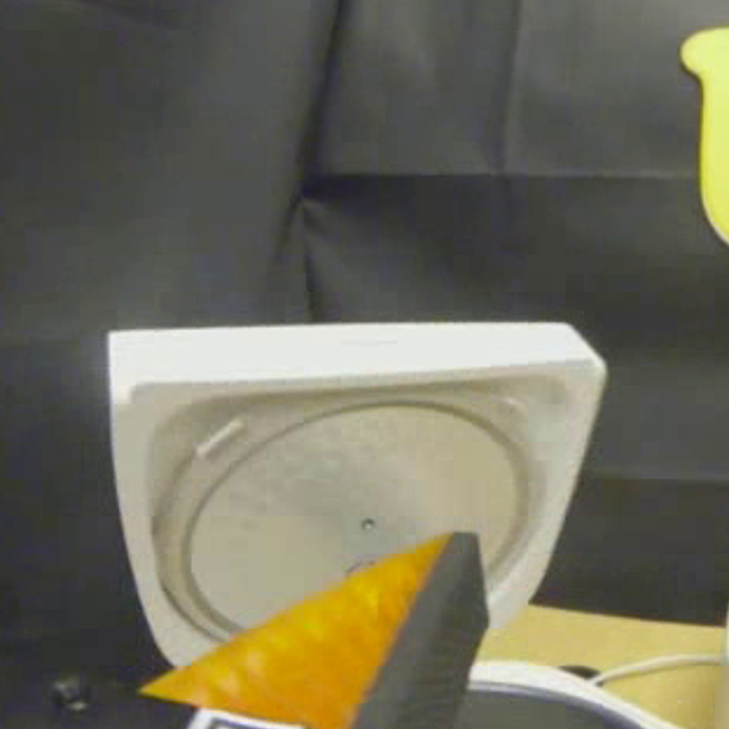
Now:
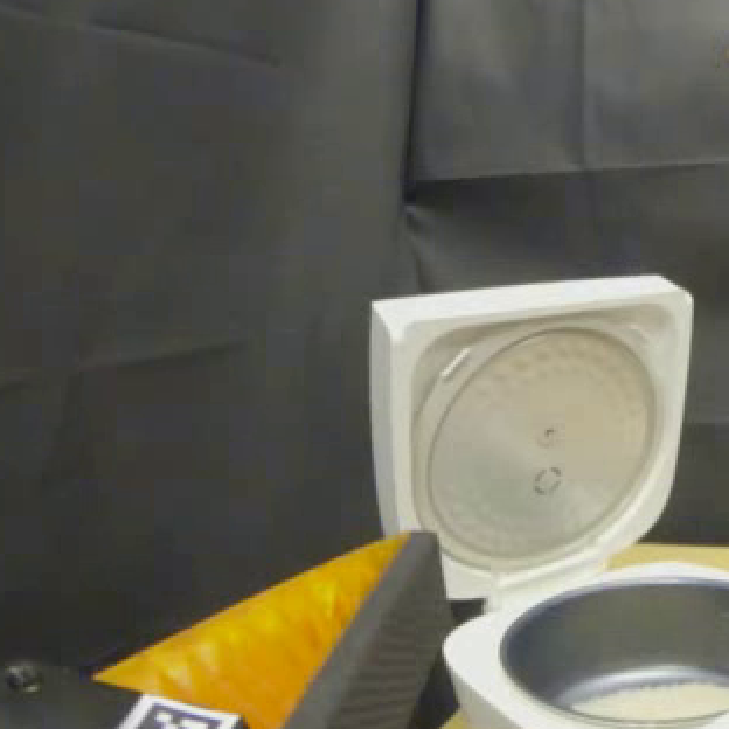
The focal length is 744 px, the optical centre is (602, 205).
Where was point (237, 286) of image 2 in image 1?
[91, 276]
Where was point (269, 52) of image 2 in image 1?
[162, 17]
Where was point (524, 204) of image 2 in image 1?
[430, 209]
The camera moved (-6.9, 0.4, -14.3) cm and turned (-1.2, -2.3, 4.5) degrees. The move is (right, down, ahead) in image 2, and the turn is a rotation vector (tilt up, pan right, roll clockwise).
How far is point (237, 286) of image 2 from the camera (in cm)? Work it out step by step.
Match in image 1: (91, 276)
Lens distortion: too large to triangulate
Depth by eye ≈ 82.9 cm
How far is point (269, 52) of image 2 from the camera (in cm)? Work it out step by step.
Match in image 1: (162, 17)
Lens distortion: too large to triangulate
Depth by eye ≈ 91.9 cm
